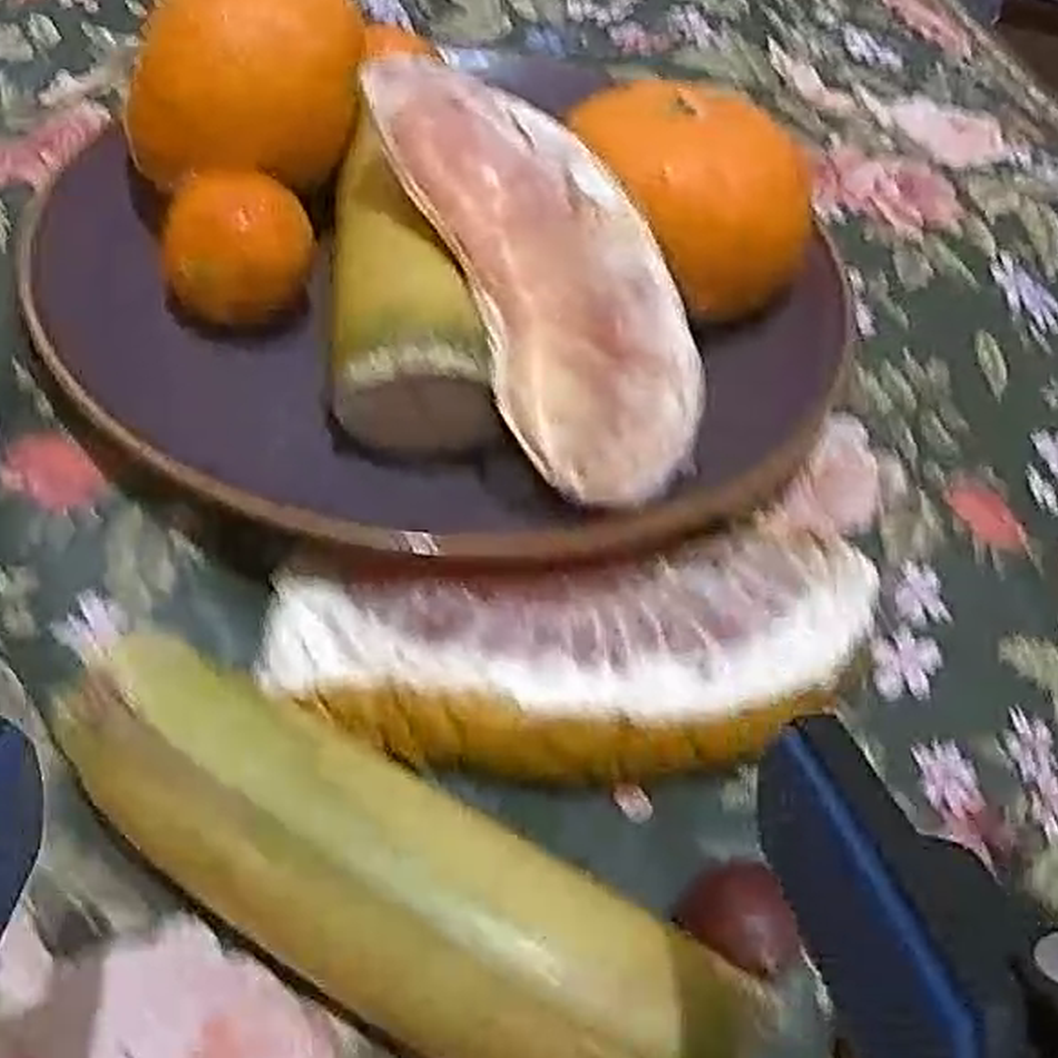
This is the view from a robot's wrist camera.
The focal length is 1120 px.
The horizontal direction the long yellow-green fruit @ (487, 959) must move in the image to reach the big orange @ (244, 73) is left.
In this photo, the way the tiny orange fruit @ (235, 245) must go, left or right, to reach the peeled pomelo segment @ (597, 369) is right.
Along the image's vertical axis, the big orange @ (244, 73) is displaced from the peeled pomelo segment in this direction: up.
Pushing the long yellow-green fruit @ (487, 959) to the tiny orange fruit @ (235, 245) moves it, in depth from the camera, farther
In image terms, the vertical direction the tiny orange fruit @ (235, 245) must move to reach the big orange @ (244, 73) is up.
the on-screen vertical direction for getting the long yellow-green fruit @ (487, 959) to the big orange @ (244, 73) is up
